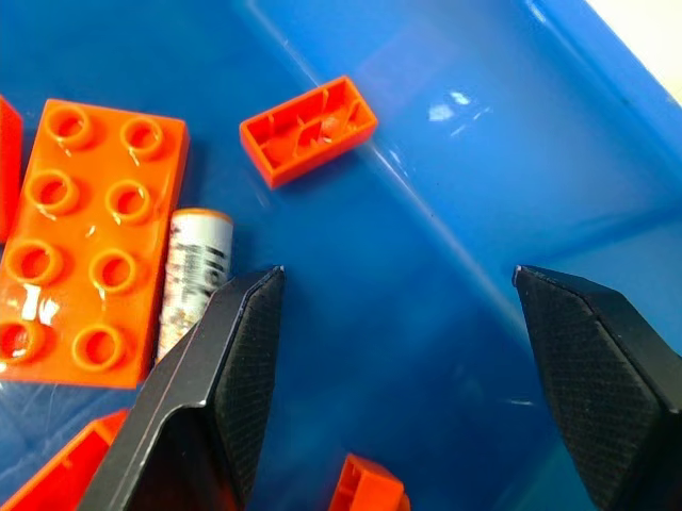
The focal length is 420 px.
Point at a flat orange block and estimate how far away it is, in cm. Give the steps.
Pixel: (86, 240)
Endpoints: (64, 383), (110, 108)
Size in pixels = √((110 − 64)² + (383 − 108)²) = 279 px
Physical size ≈ 6.2 cm
Depth = focal length × physical size / size in pixels = 420 × 6.2 / 279 = 9.3 cm
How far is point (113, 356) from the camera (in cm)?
8.5
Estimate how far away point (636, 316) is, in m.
0.069
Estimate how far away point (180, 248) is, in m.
0.094
